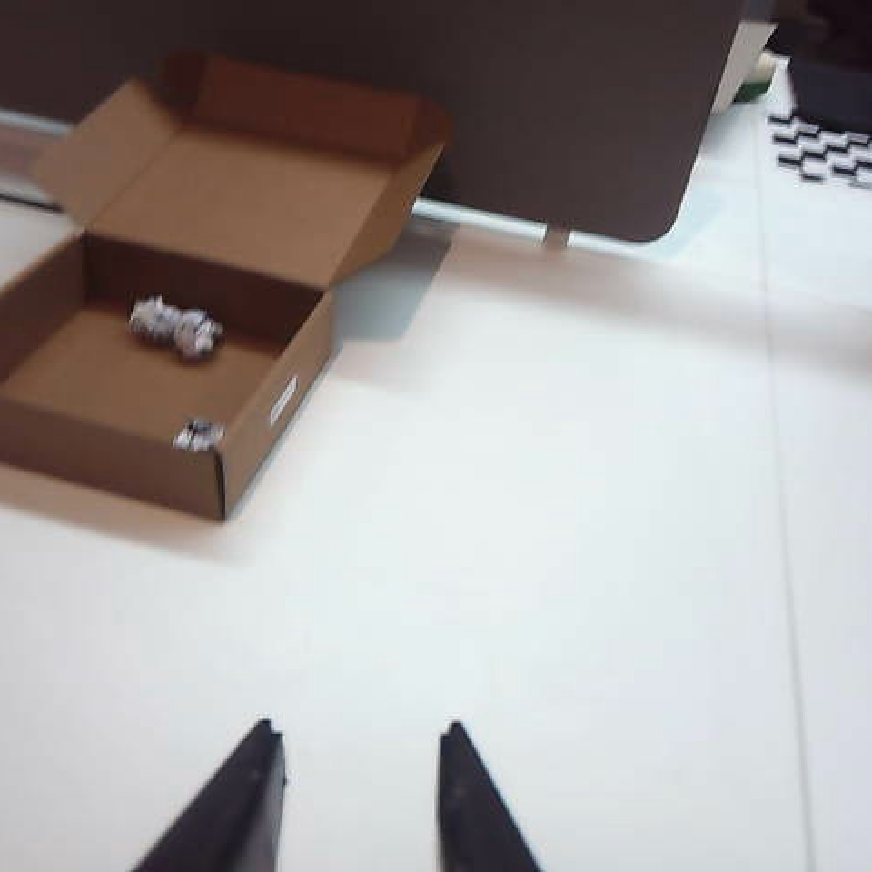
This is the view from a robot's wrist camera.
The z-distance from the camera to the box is 27 inches.
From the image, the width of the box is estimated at 10 inches.
